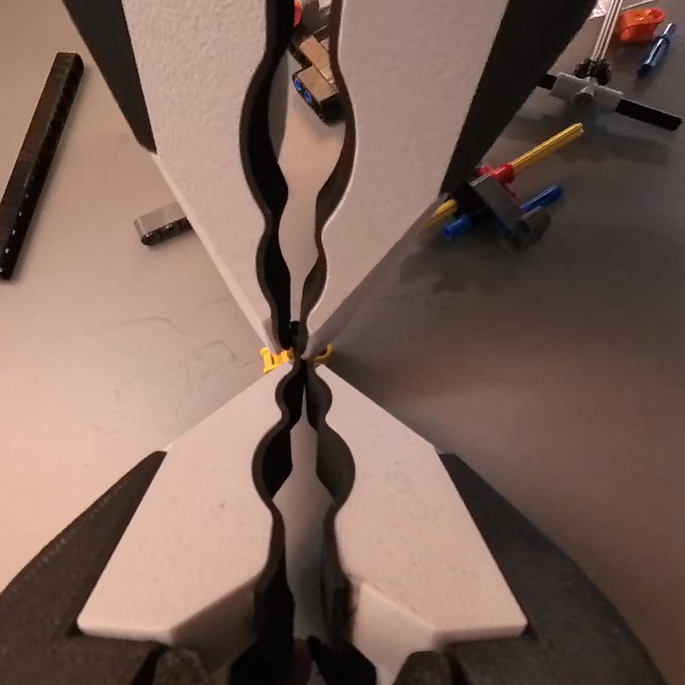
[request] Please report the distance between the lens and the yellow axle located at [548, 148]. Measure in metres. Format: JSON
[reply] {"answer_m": 0.184}
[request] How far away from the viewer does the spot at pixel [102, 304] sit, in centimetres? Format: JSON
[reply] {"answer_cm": 16.7}
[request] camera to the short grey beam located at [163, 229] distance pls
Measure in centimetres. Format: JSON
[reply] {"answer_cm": 17.3}
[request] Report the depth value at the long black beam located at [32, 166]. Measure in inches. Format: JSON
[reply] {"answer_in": 7.1}
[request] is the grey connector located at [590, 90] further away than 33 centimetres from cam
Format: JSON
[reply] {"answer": false}
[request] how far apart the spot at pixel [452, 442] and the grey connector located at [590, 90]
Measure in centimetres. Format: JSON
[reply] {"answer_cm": 14.0}
